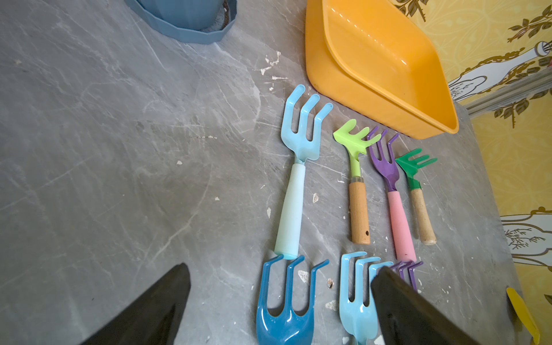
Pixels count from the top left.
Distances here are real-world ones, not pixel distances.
distance from pixel column 116, row 311 to pixel column 402, row 298 is roughly 190 millimetres
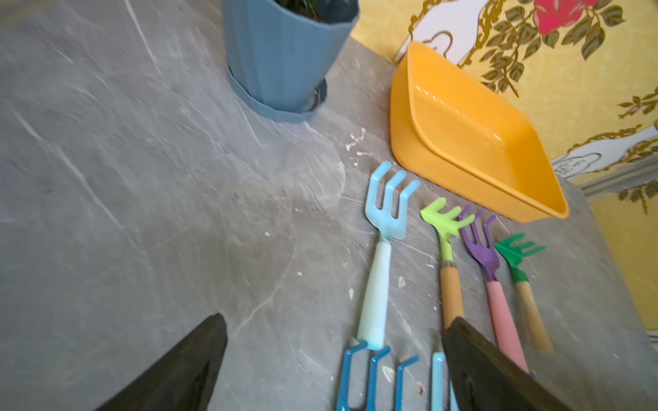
distance from pixel column 86, row 383 to pixel column 334, row 205 is roughly 235 millimetres
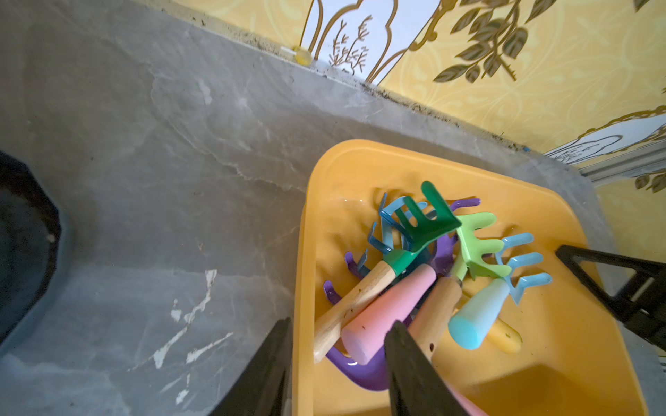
distance from pixel column 350, row 26 to pixel column 128, row 90 is roughly 227 millimetres
